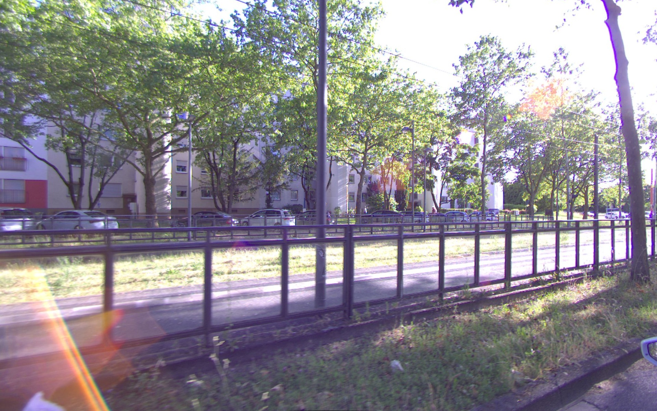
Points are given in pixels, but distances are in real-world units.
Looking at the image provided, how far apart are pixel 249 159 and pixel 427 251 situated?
33936mm

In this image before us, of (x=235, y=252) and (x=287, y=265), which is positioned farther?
(x=235, y=252)

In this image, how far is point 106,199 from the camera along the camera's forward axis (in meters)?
34.0

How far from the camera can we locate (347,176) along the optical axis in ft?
173

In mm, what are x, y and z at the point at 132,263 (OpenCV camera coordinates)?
(-5090, 1358, 8638)

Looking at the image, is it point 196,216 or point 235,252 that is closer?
point 235,252

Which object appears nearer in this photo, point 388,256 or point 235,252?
point 388,256

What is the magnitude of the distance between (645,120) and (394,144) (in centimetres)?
2404

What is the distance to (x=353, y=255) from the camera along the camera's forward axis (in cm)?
358

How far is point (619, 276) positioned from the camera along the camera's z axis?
596 cm

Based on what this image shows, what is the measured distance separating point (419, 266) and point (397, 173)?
43225 mm

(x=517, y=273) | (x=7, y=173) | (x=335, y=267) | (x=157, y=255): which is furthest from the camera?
(x=7, y=173)

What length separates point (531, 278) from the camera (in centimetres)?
545

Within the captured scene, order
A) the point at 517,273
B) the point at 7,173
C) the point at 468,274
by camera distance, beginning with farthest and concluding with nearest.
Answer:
the point at 7,173
the point at 468,274
the point at 517,273

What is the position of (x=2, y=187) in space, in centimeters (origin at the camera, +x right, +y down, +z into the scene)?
(-2873, -168, 2945)

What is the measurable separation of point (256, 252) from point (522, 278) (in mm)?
7536

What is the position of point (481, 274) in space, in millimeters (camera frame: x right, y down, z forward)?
(2615, 1114, 5863)

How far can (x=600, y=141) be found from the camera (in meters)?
37.0

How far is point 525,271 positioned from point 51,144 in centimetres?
3319

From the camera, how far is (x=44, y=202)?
102 feet

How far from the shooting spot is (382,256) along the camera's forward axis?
958 centimetres

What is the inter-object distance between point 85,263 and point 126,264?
1.10 m

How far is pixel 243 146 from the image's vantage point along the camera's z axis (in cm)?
4255
